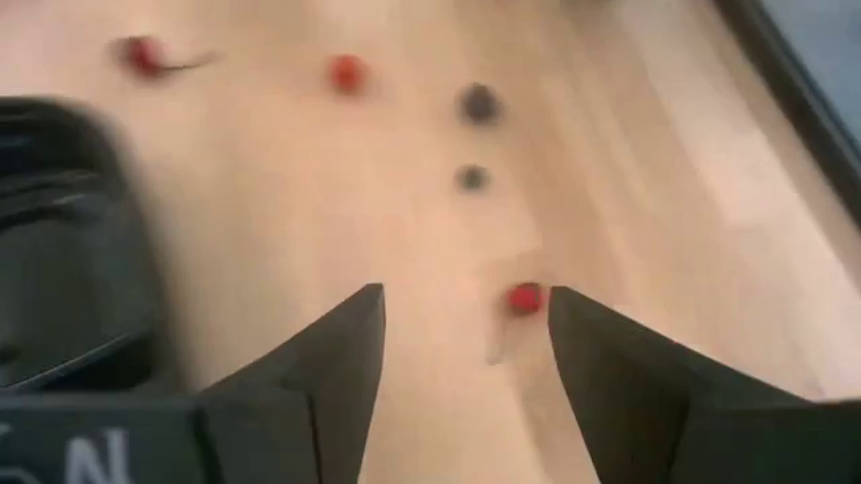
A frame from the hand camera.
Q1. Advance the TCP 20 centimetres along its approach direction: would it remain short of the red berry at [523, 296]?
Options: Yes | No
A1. No

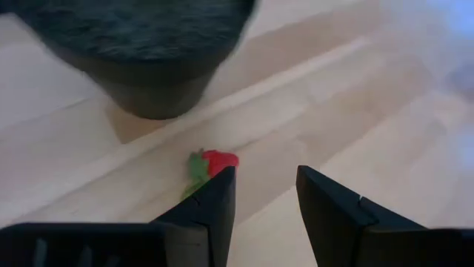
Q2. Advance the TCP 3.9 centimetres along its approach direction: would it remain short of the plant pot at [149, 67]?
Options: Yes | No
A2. No

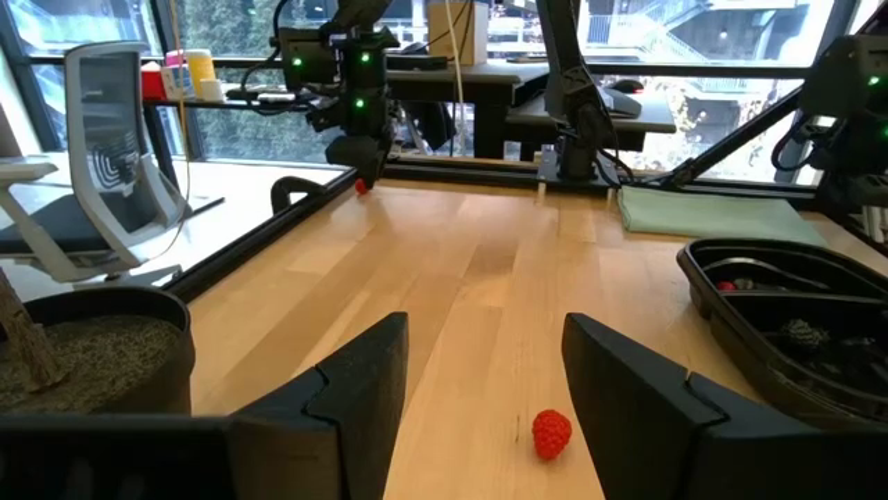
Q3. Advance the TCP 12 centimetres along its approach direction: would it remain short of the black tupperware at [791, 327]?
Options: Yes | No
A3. Yes

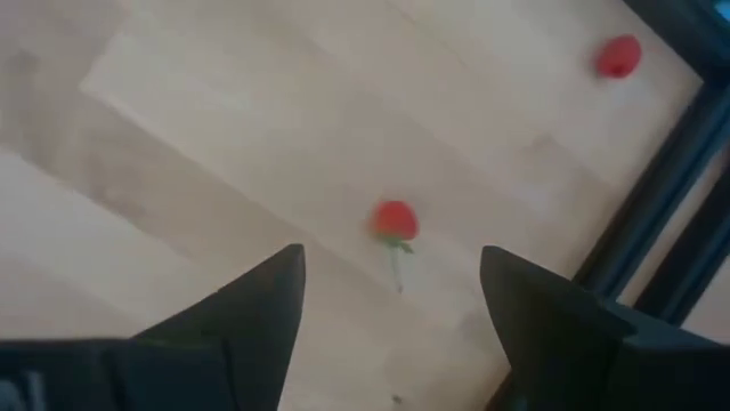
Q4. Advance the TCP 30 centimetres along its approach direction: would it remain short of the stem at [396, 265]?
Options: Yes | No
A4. No

